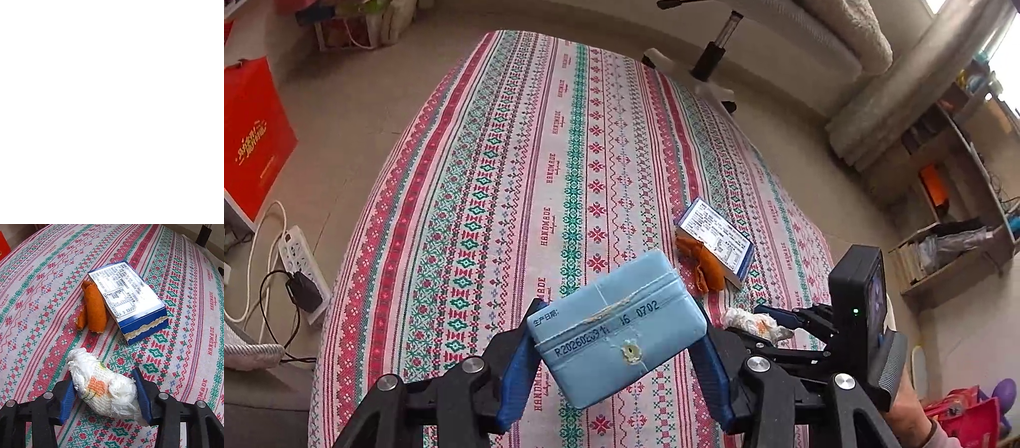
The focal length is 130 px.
What depth does the camera see the striped patterned cloth at pixel (42, 262) at?
=> In this image, the depth of the striped patterned cloth at pixel (42, 262) is roughly 19.3 cm.
What depth does the camera see the crumpled white tissue at pixel (90, 370) at?
=> In this image, the depth of the crumpled white tissue at pixel (90, 370) is roughly 10.0 cm.
What depth does the camera see the orange peel at pixel (95, 310) at?
=> In this image, the depth of the orange peel at pixel (95, 310) is roughly 13.1 cm.
What depth does the camera see the surface at (61, 307) at?
=> In this image, the depth of the surface at (61, 307) is roughly 15.5 cm.
What depth does the camera see the blue-and-white box at pixel (126, 299) at?
=> In this image, the depth of the blue-and-white box at pixel (126, 299) is roughly 13.8 cm.
What depth does the camera see the surface at (88, 290) at?
=> In this image, the depth of the surface at (88, 290) is roughly 13.4 cm.
The surface at (132, 293) and the surface at (39, 287): which one is nearer to the camera?
=> From the camera's viewpoint, the closer of the surface at (132, 293) and the surface at (39, 287) is the surface at (132, 293).
From the surface at (88, 290), how far is the crumpled white tissue at pixel (90, 370)?
=> The actual distance between the surface at (88, 290) and the crumpled white tissue at pixel (90, 370) is close to 8.3 cm.
